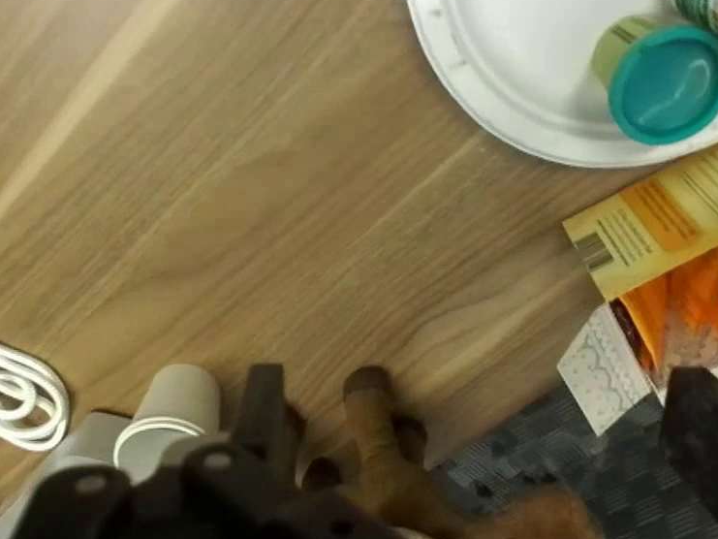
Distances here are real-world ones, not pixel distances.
line length the spot at (409, 97) to the spot at (600, 212) ... 5 inches.
viewer distance to the spot at (409, 97) ... 15 inches.
the spot at (281, 272) camera distance ... 17 inches.
the spot at (257, 350) camera depth ... 18 inches.
viewer distance to the spot at (334, 174) ... 15 inches.
viewer distance to the spot at (224, 148) ... 15 inches.
